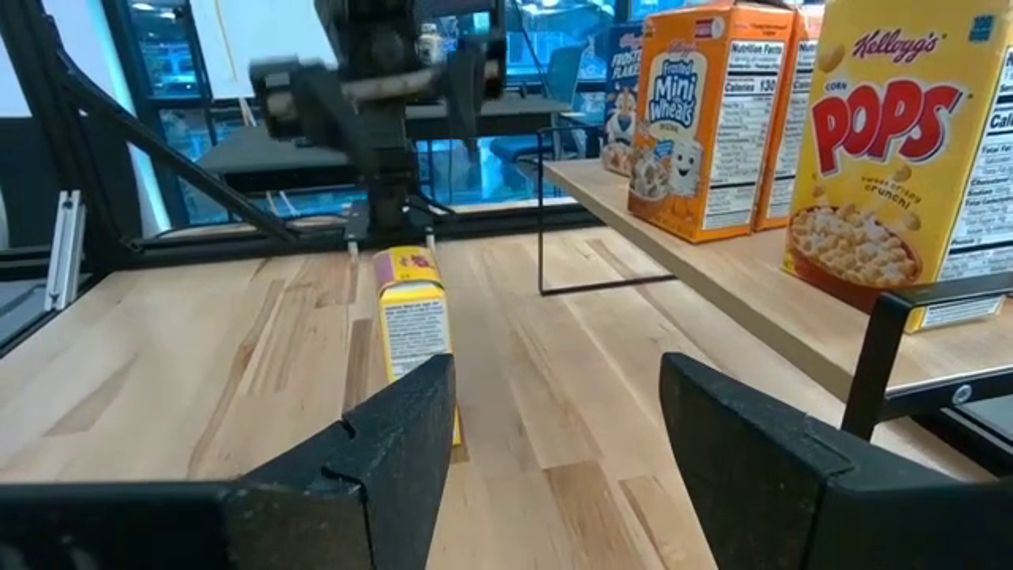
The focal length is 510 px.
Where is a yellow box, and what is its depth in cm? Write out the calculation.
Position in the image: (413, 298)
Opposite edges: (381, 316), (445, 309)
Apparent span = sqrt((445 - 381)**2 + (316 - 309)**2) = 64 px
True span ~ 3.8 cm
Distance from the camera = focal length * true span / apparent span = 510 * 3.8 / 64 = 30.3 cm
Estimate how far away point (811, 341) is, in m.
0.194
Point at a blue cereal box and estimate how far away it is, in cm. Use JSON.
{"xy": [627, 32], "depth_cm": 41.5}
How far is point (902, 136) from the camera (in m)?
0.186
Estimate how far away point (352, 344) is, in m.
0.489
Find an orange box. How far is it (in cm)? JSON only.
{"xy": [800, 57], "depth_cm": 26.5}
